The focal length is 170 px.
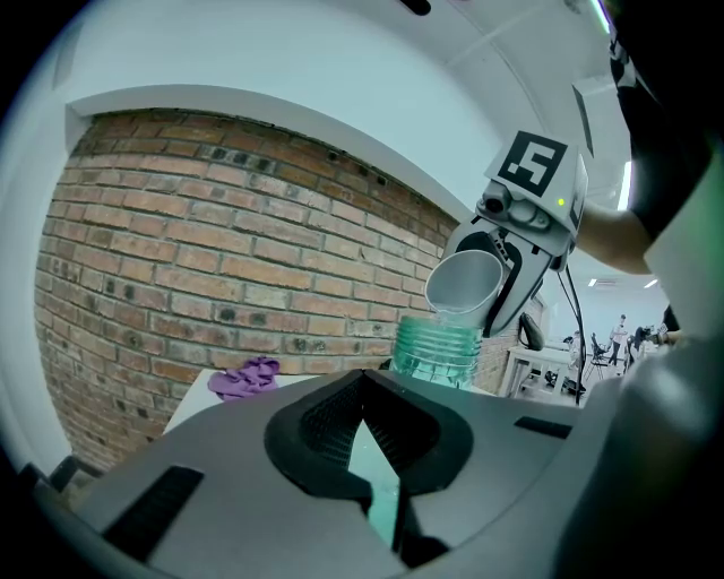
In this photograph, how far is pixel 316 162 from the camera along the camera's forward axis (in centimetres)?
45.1

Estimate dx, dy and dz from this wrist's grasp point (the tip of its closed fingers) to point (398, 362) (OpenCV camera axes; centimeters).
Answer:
(1.8, -0.2, 0.2)

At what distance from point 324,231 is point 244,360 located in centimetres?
41.1

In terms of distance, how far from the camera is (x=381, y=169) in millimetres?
501

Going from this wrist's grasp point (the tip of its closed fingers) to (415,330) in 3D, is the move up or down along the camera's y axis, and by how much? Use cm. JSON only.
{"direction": "up", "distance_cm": 2.6}

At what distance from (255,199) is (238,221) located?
0.073 m

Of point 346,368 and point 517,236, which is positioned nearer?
point 517,236

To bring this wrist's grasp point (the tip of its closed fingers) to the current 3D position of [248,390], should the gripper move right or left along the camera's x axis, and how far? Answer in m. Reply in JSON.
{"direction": "left", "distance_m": 0.235}

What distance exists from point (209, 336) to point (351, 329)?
0.388 m

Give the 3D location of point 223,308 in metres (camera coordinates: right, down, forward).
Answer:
(-0.336, 0.047, 0.350)

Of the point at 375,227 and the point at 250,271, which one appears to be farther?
the point at 375,227

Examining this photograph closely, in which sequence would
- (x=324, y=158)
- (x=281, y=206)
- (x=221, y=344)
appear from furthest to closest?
(x=324, y=158) > (x=281, y=206) > (x=221, y=344)

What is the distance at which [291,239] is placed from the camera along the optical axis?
429 millimetres

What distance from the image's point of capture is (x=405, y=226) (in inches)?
24.42

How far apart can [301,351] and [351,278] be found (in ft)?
0.833

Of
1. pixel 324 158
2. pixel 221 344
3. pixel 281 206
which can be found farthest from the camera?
pixel 324 158

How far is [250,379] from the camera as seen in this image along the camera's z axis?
306 mm

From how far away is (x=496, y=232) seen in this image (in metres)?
0.152

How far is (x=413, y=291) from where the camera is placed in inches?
25.23

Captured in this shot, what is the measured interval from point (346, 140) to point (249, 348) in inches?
24.63

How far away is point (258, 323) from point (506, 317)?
0.476 metres

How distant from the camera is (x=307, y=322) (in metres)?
0.452

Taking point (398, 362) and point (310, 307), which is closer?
point (398, 362)

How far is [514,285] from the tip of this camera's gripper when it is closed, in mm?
143

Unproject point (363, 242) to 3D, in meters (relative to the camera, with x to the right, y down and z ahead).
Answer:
(0.007, -0.148, 0.534)

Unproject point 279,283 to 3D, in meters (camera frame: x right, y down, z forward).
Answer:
(-0.210, -0.014, 0.417)

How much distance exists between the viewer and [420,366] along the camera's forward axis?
101mm
